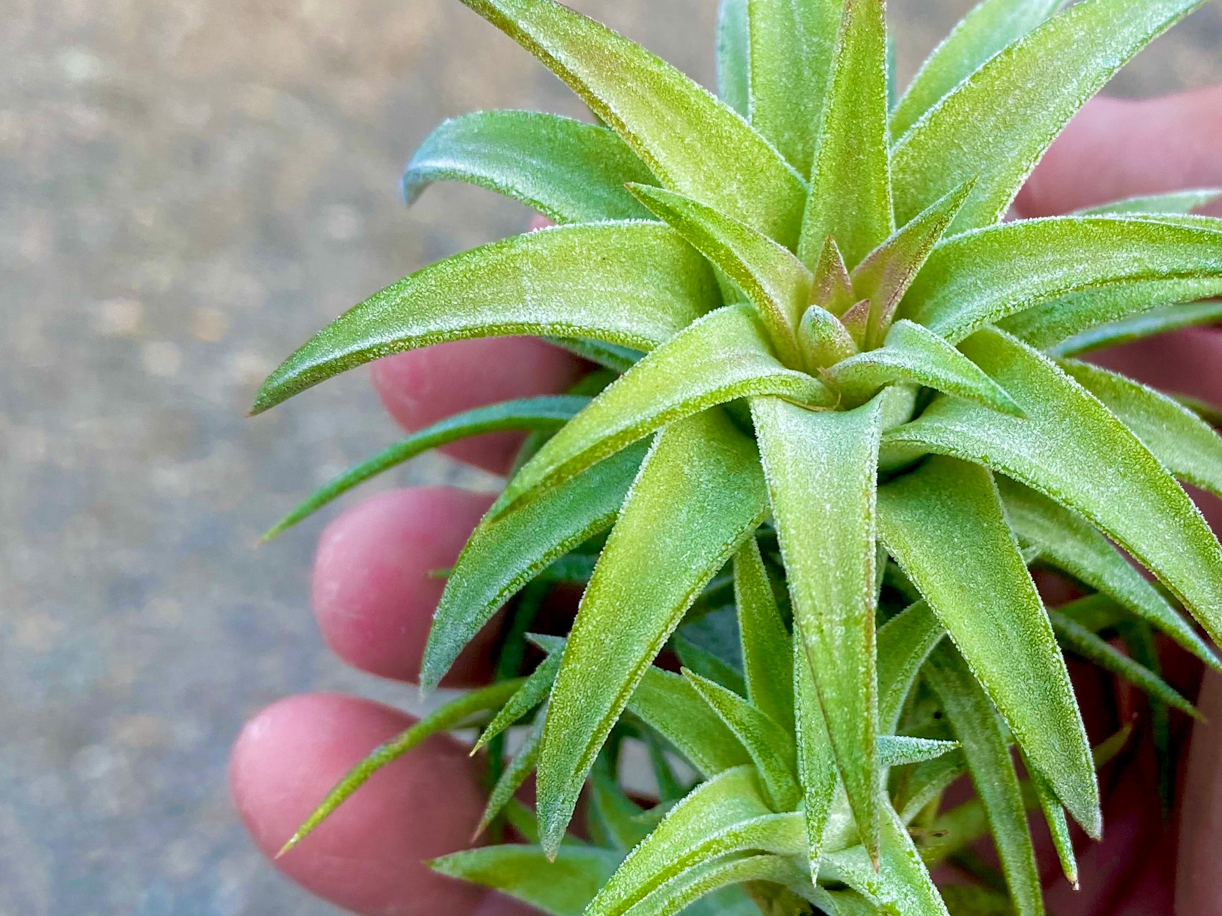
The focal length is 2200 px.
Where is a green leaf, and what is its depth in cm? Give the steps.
Location: (520, 300)
Edge pixels: (260, 389), (702, 260)
Apparent span = sqrt((702 - 260)^2 + (389 - 260)^2) = 460 px
True span ≈ 3.3 cm
Distance = focal length * true span / apparent span = 2200 * 3.3 / 460 = 15.8 cm
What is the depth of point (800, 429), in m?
0.154
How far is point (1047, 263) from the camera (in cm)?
16.0
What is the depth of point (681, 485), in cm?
15.9
